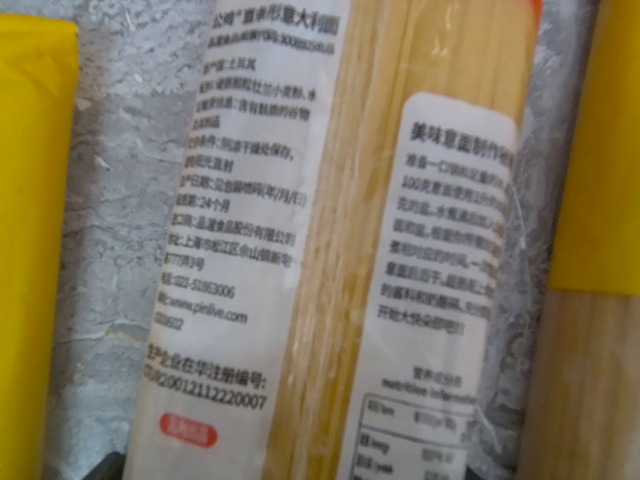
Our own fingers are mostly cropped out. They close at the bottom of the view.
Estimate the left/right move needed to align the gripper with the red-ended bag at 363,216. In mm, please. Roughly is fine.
right 22 millimetres

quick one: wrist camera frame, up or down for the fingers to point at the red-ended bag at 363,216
up

